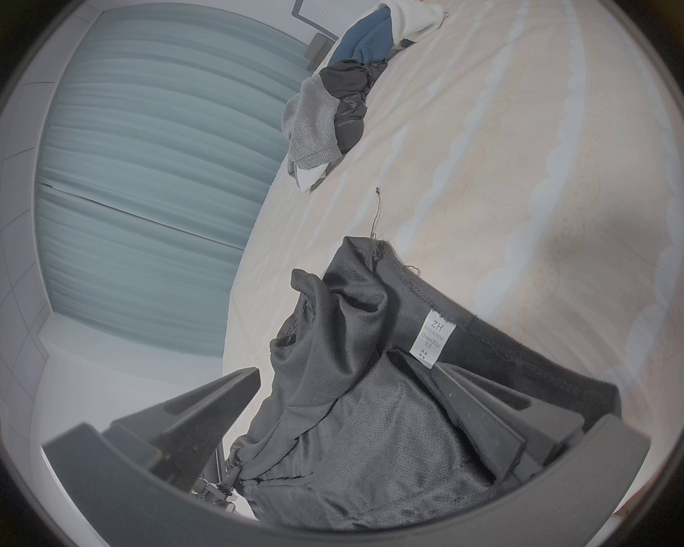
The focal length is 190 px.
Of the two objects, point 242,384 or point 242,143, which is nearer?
point 242,384

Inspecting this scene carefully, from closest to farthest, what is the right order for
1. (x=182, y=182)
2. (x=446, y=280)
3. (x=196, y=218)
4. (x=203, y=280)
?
1. (x=446, y=280)
2. (x=182, y=182)
3. (x=196, y=218)
4. (x=203, y=280)

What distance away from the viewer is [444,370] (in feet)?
0.26

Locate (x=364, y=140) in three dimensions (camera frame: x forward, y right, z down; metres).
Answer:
(0.237, 0.032, -0.192)

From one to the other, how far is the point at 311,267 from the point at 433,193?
0.586ft

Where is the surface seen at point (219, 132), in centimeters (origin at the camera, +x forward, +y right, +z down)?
(98.3, -85.3, -98.7)

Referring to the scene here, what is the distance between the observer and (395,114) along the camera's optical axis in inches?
7.60

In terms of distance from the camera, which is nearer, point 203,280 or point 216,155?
point 216,155

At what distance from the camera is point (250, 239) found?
112.5 centimetres

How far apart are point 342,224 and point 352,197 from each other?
0.117ft

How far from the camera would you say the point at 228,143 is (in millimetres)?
1051

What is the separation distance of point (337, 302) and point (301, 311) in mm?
76

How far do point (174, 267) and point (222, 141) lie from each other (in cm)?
112.4

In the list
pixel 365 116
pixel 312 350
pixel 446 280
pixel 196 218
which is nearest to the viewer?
pixel 446 280

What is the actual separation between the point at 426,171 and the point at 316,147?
18.9cm

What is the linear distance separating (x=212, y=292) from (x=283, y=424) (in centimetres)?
184.0

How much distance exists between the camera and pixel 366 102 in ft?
0.92

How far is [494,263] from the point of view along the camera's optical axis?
3.34 inches

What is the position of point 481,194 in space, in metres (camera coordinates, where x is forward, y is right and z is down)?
(0.097, 0.088, -0.050)

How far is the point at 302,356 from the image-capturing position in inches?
6.28

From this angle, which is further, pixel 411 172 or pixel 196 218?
pixel 196 218

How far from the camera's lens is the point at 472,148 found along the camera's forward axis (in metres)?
0.10

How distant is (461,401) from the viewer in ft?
0.20
